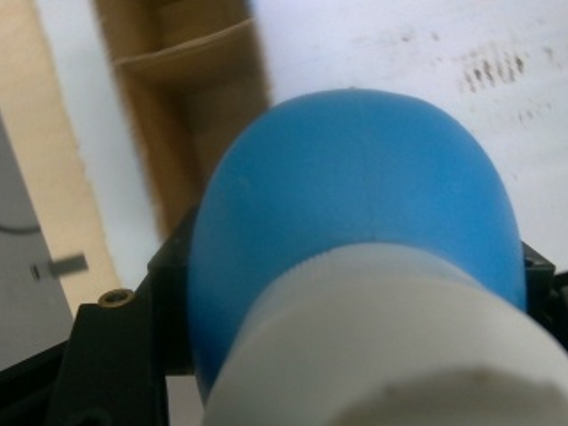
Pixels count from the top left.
Is the surface at x=189, y=176 less than 20 centimetres out from the lens?
Answer: Nope
The surface at x=164, y=134 is how far from the camera? Tell me briefly.
Answer: Roughly 32.1 centimetres.
What distance is there between the surface at x=526, y=206 and the surface at x=178, y=352? Tell me briefly.
Answer: Close to 44.4 centimetres.
How far away from the viewer does the surface at x=173, y=288 sit? Tell me briefly.
Answer: I'd say 9.4 centimetres.
From this vantage point, how far off is the surface at x=18, y=228? Tell me briefly.
Answer: Roughly 111.6 centimetres.
What is the distance between the camera and the surface at x=178, y=352? Tell me briefly.
Answer: Around 9.5 centimetres.
What's the z-distance of the surface at x=526, y=206 from the camera? Tell me briefly.
Answer: 42.2 centimetres, roughly.
